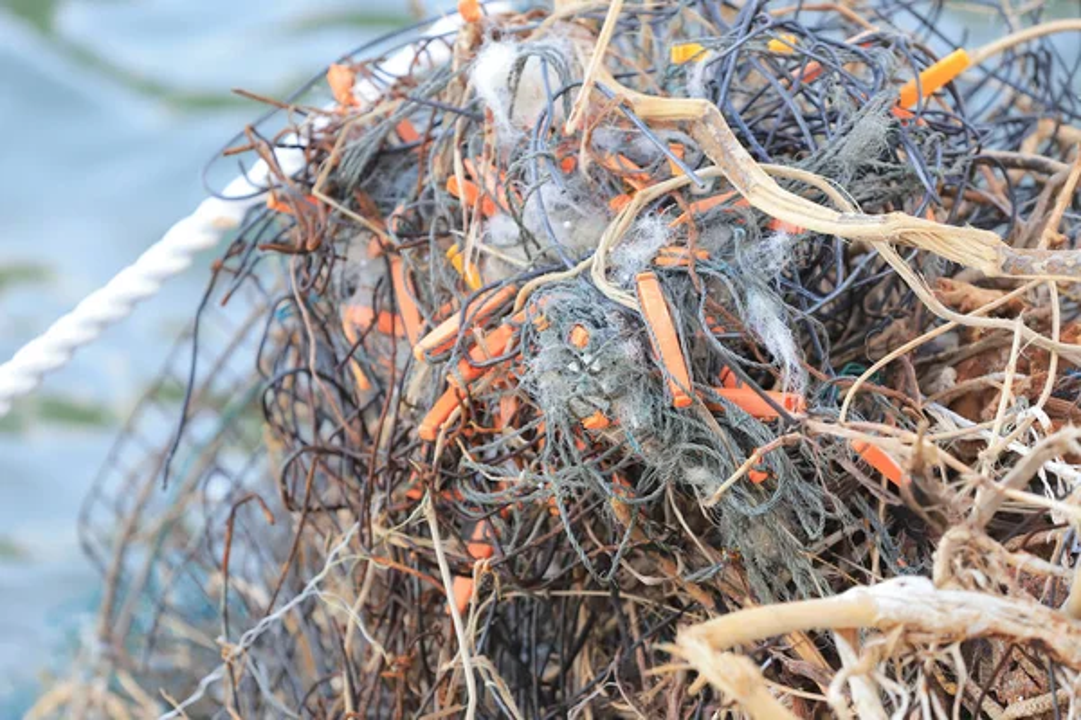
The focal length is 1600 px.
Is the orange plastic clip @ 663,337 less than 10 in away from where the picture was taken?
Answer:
no
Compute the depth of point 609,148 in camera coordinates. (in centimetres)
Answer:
55.0 cm
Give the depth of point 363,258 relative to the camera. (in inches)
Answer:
24.4 in
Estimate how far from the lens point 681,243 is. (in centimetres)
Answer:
52.1 cm
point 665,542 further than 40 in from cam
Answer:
no
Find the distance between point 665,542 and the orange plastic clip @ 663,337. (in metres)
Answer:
0.086 m
